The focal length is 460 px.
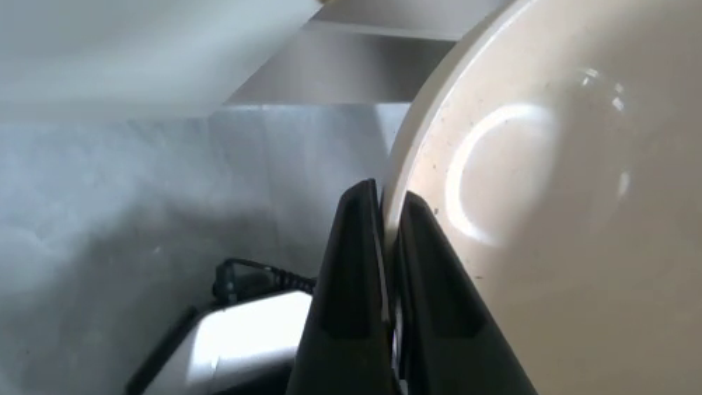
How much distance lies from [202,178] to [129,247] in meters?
0.156

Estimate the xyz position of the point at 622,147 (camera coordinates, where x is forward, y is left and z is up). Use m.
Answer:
(0.186, -0.110, 0.020)

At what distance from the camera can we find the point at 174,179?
28.95 inches

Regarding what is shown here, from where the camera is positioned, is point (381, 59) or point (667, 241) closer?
point (667, 241)

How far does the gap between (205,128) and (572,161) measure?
2.200 ft

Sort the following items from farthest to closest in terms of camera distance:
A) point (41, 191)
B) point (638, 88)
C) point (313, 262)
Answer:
point (313, 262) → point (41, 191) → point (638, 88)

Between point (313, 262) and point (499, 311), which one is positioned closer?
point (499, 311)

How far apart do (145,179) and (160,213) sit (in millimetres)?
57

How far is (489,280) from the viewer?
18.6cm

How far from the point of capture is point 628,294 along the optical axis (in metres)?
0.189

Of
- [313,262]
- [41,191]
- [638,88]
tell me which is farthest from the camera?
[313,262]

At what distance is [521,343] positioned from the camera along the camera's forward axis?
183mm

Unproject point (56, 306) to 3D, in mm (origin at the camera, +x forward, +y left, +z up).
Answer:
(647, 424, -156)

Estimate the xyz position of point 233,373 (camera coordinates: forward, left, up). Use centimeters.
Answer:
(54.5, 14.3, -21.4)

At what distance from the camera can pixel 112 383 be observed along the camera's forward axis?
2.260 feet

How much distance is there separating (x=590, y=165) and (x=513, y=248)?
0.046m

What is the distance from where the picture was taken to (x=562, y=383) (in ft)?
0.571

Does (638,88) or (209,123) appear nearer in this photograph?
(638,88)

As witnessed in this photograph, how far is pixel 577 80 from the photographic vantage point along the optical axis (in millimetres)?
171

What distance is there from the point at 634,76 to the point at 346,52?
1.775 feet

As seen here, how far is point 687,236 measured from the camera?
18.4 centimetres

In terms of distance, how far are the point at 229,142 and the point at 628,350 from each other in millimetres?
699

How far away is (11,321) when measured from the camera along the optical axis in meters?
0.620
